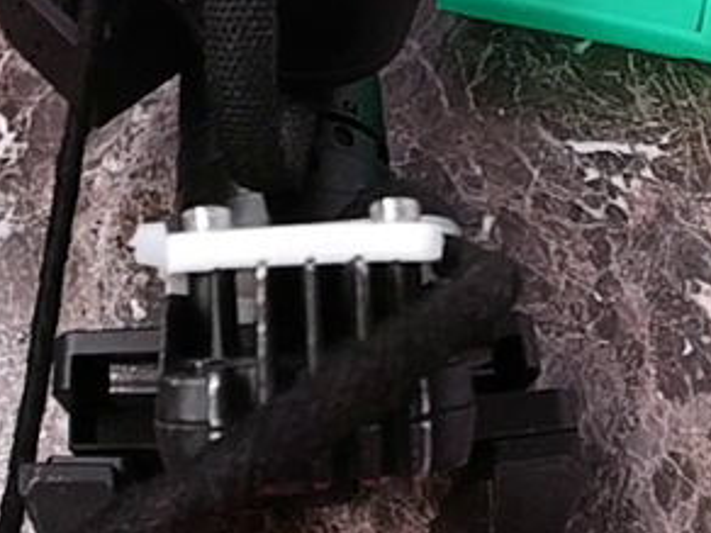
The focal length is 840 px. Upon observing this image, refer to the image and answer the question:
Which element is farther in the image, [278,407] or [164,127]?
[164,127]

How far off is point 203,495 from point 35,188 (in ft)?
0.779

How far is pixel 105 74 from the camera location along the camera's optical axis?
21.8 centimetres

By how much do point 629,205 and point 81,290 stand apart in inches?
7.70

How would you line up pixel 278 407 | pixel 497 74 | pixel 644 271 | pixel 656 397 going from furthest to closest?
1. pixel 497 74
2. pixel 644 271
3. pixel 656 397
4. pixel 278 407

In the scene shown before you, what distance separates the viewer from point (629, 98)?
32.5 cm

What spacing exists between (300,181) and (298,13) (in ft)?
0.118

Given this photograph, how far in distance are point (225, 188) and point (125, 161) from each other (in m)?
0.126

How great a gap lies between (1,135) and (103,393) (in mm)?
178

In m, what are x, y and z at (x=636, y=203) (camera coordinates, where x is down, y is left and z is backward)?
(-0.023, -0.104, -0.296)

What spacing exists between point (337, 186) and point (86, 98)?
78 mm

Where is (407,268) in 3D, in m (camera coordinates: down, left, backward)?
(0.000, -0.006, -0.103)

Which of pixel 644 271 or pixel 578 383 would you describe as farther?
pixel 644 271

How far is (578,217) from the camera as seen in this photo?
291 millimetres

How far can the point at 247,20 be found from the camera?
0.465 feet

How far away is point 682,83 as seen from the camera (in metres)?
0.331

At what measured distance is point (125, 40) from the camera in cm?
21.3

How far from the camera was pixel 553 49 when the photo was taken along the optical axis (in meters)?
0.338

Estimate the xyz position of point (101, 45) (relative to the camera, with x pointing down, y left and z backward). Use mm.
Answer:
(-59, 67, -209)

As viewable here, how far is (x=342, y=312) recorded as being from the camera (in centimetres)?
10.0

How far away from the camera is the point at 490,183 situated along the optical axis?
298 millimetres

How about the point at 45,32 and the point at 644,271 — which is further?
the point at 644,271

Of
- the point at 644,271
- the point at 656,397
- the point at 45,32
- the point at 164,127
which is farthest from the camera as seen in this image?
the point at 164,127
